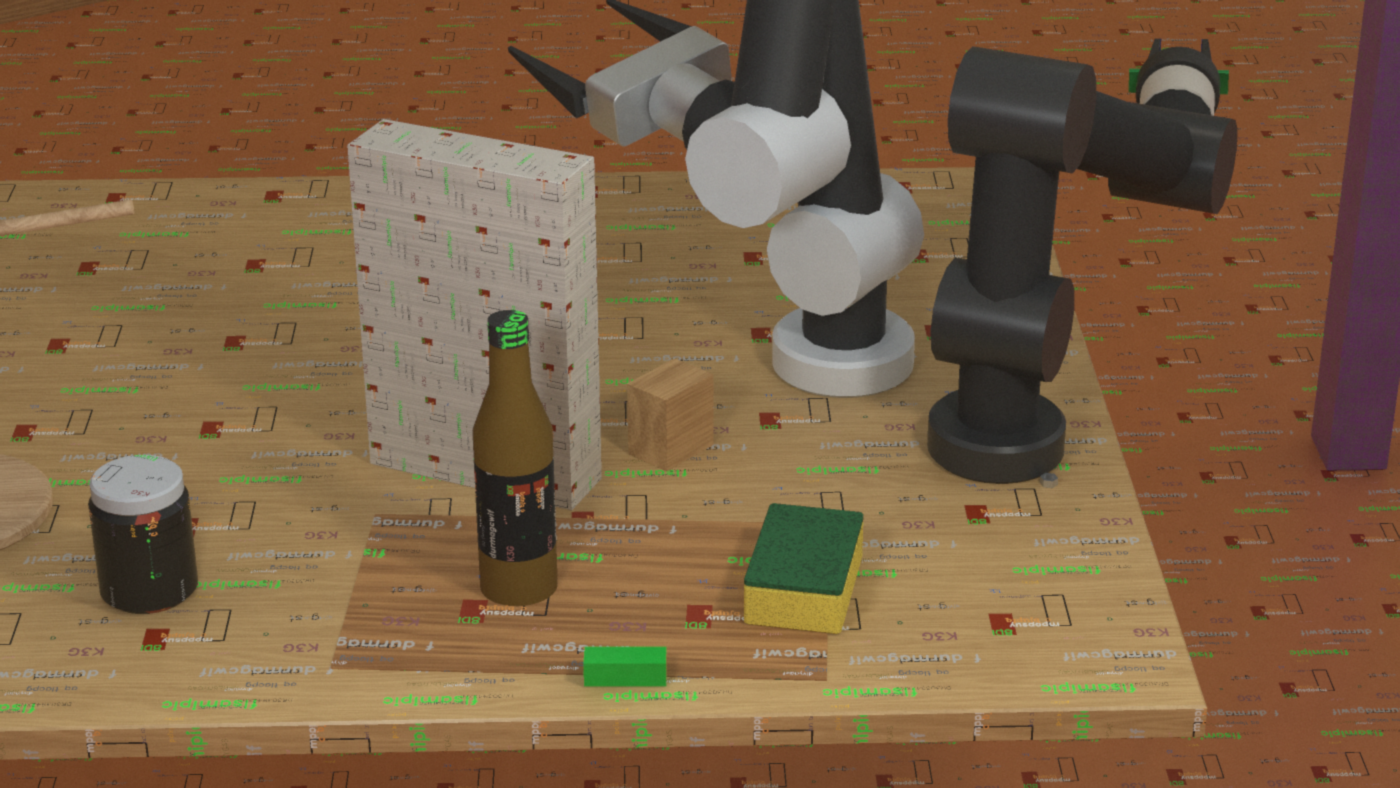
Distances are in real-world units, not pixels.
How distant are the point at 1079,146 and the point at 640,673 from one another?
0.55 m

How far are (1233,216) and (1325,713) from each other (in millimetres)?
1347

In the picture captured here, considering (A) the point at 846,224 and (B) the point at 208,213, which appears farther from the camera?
(B) the point at 208,213

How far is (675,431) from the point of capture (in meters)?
2.21

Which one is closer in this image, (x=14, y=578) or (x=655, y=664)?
(x=655, y=664)

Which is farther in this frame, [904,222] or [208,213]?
[208,213]

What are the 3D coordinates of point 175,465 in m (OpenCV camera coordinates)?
(-0.398, 0.054, 2.026)

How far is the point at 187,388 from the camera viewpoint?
234.8 centimetres

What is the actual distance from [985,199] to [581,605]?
1.495ft

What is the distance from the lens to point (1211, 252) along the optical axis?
411.5cm

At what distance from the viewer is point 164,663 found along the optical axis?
1.98 metres

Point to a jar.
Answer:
(142,534)

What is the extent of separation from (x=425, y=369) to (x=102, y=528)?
0.992 ft

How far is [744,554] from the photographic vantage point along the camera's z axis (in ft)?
6.90

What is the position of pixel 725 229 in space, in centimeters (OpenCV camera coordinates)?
(2.5, -16.2, 263.1)

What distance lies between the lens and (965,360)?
2.18 metres

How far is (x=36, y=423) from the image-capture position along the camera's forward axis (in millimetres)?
2294

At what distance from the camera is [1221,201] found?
240.3 centimetres
